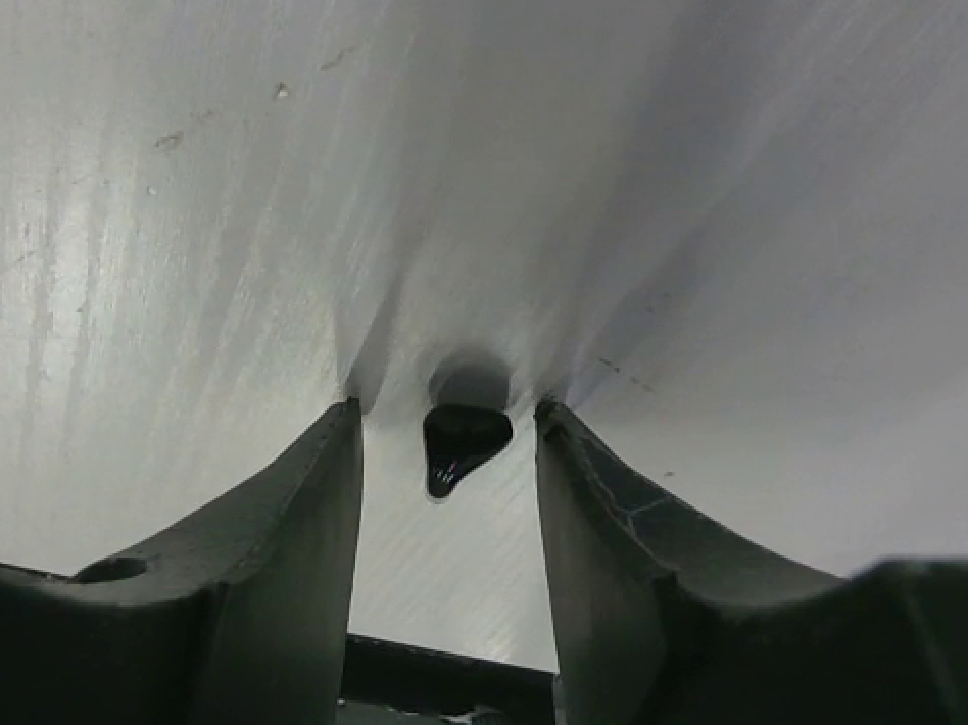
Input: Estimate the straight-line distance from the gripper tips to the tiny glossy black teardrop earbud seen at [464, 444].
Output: Approximately 0.8 cm.
